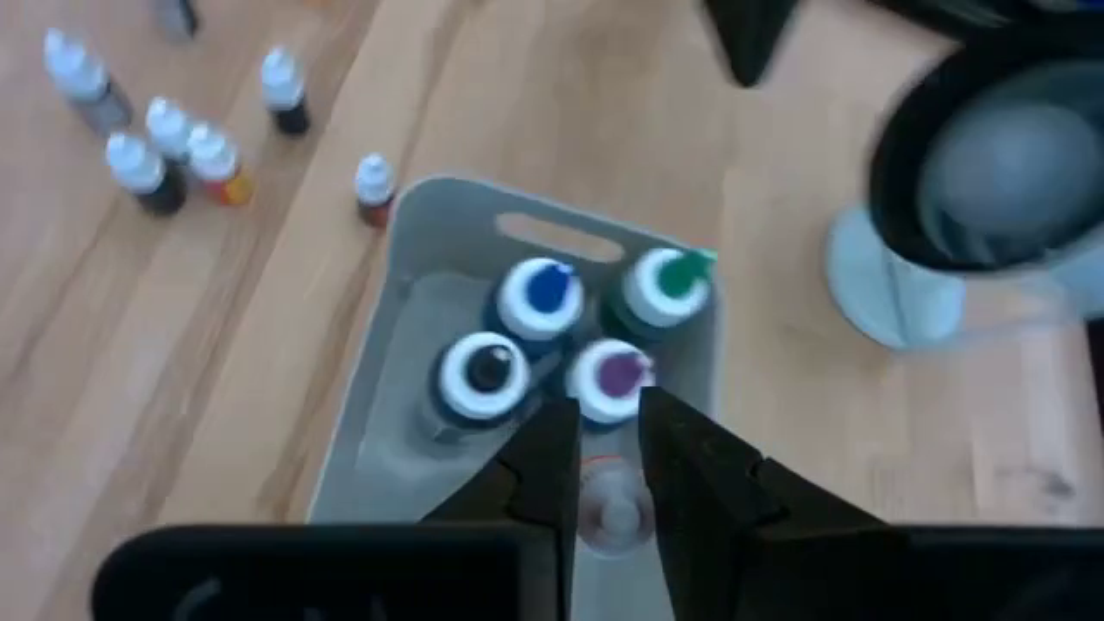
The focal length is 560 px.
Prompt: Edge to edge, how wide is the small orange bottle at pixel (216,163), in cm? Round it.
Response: 2 centimeters

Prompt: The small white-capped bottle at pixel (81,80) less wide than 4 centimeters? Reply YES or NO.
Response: YES

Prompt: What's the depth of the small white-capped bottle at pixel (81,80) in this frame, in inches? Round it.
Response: 9 inches

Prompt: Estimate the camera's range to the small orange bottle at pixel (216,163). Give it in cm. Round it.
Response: 24 centimeters

